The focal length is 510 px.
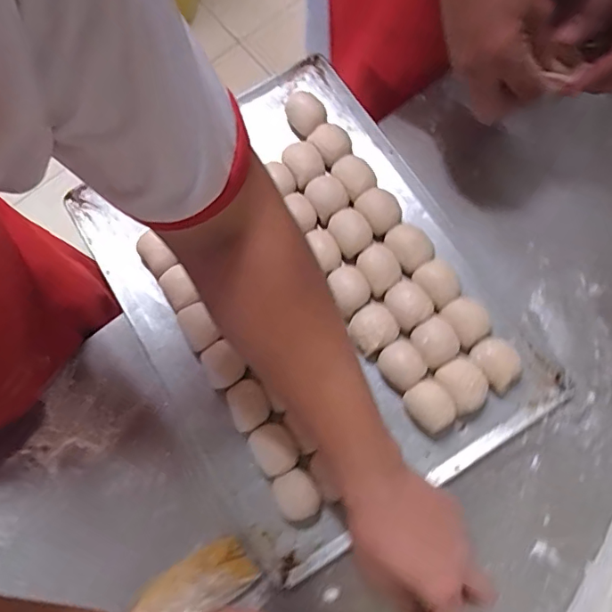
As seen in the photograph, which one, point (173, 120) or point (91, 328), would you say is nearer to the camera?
point (173, 120)

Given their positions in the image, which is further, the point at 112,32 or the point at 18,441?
the point at 18,441

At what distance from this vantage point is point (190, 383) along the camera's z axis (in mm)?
493

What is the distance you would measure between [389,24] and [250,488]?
50.9 centimetres

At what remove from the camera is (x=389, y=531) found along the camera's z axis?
372 mm

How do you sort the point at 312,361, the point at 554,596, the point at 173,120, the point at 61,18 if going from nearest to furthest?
the point at 61,18, the point at 173,120, the point at 312,361, the point at 554,596

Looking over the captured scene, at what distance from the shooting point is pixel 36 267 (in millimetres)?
468

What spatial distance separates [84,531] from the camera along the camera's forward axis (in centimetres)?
46.5

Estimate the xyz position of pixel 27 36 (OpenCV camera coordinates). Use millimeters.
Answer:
(-106, -103, 194)

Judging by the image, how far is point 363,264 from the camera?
1.676ft

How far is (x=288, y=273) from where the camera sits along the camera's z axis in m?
0.337

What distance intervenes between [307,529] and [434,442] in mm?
141

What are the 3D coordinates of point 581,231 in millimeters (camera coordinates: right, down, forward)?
(280, -76, 520)

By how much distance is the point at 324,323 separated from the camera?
35.3 cm

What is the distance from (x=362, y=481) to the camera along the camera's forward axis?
1.229ft

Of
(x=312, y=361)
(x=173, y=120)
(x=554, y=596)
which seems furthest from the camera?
(x=554, y=596)

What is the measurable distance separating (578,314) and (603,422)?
10.4cm

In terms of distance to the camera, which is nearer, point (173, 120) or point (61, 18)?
point (61, 18)

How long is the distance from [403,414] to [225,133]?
1.024 ft

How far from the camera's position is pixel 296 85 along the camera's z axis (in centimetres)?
58.2

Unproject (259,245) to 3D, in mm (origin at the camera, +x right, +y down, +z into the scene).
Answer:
(-30, -39, 326)

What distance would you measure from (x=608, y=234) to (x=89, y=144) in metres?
0.489

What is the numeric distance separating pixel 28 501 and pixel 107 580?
105mm
